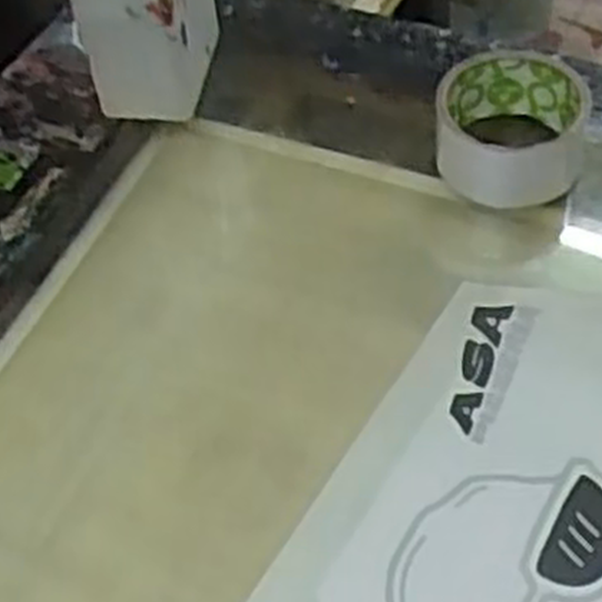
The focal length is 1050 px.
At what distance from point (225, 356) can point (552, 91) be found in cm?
25.1

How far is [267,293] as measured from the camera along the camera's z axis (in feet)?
2.085

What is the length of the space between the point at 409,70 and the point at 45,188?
0.806 feet

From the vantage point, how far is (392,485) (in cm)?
51.1

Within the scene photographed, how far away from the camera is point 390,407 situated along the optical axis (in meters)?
0.541

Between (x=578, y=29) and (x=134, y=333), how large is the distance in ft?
4.806

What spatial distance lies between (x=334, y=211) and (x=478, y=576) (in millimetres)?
267

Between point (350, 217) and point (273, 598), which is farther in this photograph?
point (350, 217)

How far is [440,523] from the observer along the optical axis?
0.499 m

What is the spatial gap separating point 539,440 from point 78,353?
0.263 metres

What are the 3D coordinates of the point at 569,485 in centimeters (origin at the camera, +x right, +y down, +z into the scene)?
(12.9, 8.8, 50.4)

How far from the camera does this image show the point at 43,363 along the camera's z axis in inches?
23.40

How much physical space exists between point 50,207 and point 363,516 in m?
0.282

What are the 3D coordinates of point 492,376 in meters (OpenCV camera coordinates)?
(0.098, 0.039, 0.540)

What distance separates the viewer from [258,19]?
72.0 cm

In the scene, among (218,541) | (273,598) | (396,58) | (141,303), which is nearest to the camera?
(273,598)

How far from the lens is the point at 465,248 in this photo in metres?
0.636

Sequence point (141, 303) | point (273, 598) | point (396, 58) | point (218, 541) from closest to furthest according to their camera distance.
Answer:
point (273, 598), point (218, 541), point (141, 303), point (396, 58)

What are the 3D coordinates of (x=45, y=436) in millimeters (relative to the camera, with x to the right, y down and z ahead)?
(-139, 73, 573)

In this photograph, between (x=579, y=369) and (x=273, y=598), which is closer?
(x=273, y=598)

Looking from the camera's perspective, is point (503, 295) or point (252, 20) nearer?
point (503, 295)

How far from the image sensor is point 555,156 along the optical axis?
0.581 m

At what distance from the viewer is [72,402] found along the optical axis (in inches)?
23.05
